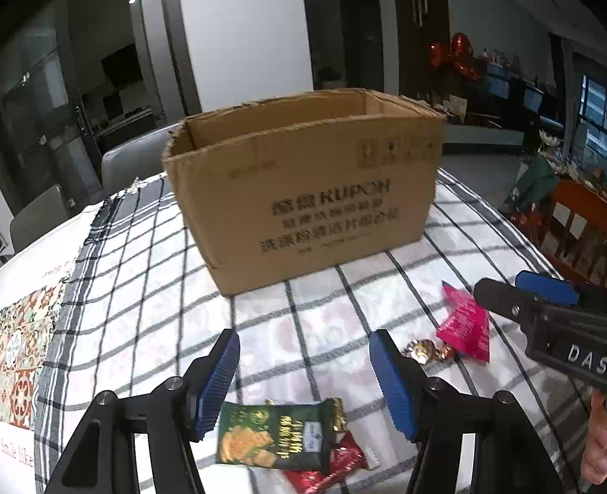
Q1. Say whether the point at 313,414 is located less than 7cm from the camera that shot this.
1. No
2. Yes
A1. 1.

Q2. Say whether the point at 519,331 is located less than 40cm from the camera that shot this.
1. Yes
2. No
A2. 1.

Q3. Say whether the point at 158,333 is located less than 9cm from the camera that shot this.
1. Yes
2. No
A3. 2.

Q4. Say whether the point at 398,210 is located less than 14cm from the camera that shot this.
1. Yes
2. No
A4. 2.

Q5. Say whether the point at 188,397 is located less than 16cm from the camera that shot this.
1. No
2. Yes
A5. 2.

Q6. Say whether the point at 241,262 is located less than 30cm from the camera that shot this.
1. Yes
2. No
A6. 1.

